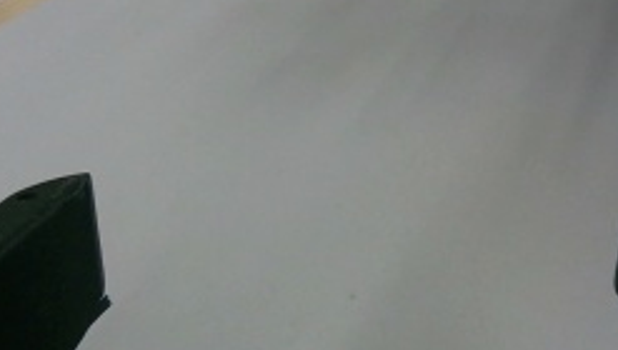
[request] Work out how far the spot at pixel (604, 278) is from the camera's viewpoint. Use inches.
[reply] 8.5
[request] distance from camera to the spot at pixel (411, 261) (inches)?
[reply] 9.1
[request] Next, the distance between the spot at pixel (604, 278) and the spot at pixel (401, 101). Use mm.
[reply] 141
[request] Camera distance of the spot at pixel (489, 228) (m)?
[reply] 0.239
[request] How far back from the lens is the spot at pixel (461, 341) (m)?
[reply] 0.203
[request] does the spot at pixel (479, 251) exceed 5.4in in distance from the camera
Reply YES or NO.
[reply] YES.
